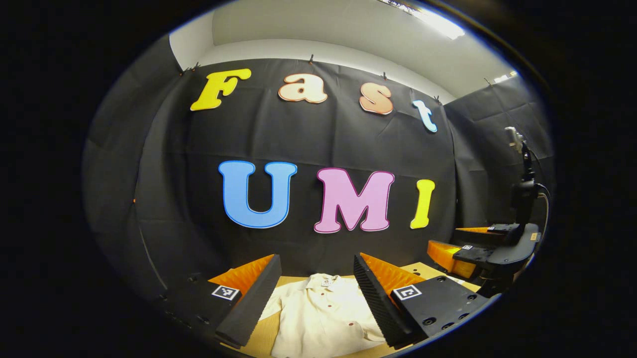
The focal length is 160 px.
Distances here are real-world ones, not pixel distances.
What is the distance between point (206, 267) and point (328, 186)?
2.854 feet

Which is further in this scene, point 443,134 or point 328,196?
point 443,134

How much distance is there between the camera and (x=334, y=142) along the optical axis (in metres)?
0.665

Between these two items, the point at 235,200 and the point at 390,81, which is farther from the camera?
the point at 390,81

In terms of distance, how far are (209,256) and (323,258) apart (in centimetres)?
62.2

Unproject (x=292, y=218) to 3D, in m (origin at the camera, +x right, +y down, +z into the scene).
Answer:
(-0.110, 0.175, 0.659)

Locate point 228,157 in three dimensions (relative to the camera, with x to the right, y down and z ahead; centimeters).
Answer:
(-39.8, -12.7, 61.7)

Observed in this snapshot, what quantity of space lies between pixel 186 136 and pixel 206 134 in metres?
0.144

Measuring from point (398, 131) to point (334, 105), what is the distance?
35.4cm

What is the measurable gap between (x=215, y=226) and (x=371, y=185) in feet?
2.532

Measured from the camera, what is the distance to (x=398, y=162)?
0.697m

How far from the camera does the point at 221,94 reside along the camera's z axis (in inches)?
23.44

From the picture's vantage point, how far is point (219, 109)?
60.0cm

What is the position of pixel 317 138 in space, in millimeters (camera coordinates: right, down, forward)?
(-3, -212, 657)

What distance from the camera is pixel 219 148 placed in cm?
61.0

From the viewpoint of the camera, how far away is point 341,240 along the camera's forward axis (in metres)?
0.689

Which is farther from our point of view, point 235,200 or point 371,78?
point 371,78

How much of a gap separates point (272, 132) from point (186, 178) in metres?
0.515

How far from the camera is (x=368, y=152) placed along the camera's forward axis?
2.232ft

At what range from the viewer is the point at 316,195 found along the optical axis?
0.663 meters

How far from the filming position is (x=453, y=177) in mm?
745
